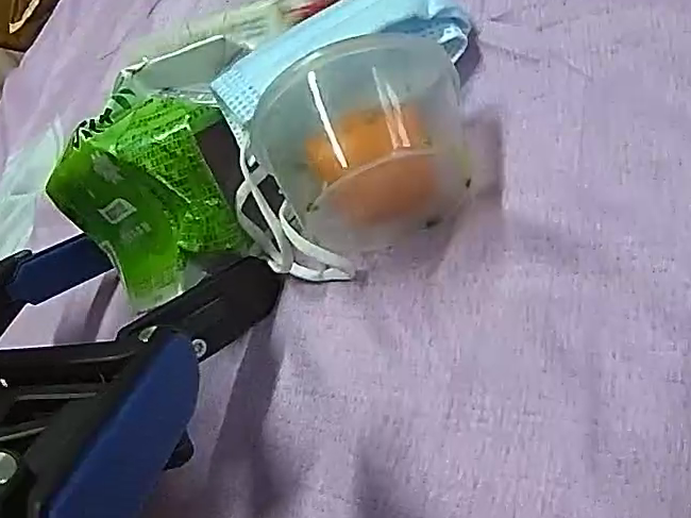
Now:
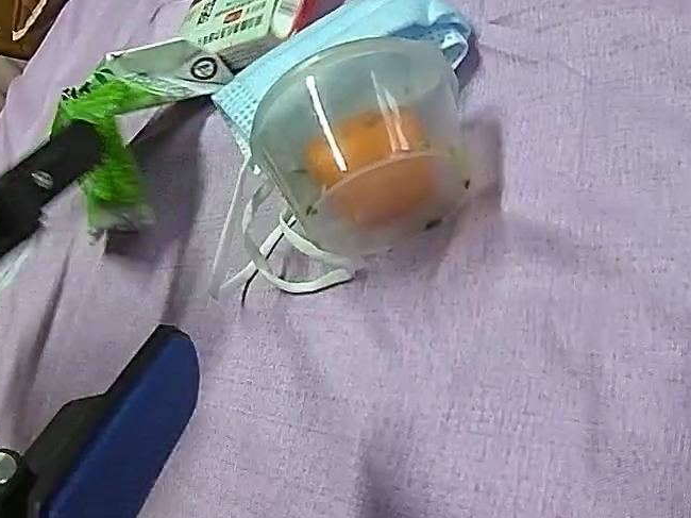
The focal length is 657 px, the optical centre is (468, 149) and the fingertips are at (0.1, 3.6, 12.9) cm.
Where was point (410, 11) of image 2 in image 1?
[410, 4]
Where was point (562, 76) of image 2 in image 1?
[564, 73]
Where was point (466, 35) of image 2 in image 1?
[465, 30]
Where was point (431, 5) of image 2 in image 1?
out of view
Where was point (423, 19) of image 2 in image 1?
[423, 13]
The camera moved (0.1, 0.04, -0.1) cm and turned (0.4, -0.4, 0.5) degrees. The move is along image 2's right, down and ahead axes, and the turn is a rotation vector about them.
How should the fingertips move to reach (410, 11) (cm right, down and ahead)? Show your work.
Same point in image 1: (410, 4)
Lens distortion: small
With the camera's turn undone = (410, 4) rotated by (-0.4, 0.4, -0.5) degrees = (413, 9)
Shift in x = 413 - 410 = 3 px, too small to triangulate
Depth ≈ 18.2 cm
Right of the camera = (x - centre x) * depth / focal length = (410 - 468) * 18.2 / 657 = -1.6 cm
Down from the camera = (y - centre y) * depth / focal length = (11 - 149) * 18.2 / 657 = -3.8 cm
Offset = (right, down, depth) - fingertips = (-1.6, -3.8, 18.2) - (0.1, 3.6, 12.9) = (-1.7, -7.4, 5.3) cm
Is that point where the fingertips would close? no
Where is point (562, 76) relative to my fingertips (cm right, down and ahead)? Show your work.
Same point in image 1: (564, 73)
Lens distortion: small
With the camera's turn undone = (564, 73) rotated by (-0.4, 0.4, -0.5) degrees = (568, 77)
Shift in x = 568 - 562 = 6 px, too small to triangulate
Depth ≈ 17.1 cm
Right of the camera = (x - centre x) * depth / focal length = (562 - 468) * 17.1 / 657 = 2.4 cm
Down from the camera = (y - centre y) * depth / focal length = (76 - 149) * 17.1 / 657 = -1.9 cm
Offset = (right, down, depth) - fingertips = (2.4, -1.9, 17.1) - (0.1, 3.6, 12.9) = (2.3, -5.5, 4.2) cm
Is that point where the fingertips would close? no
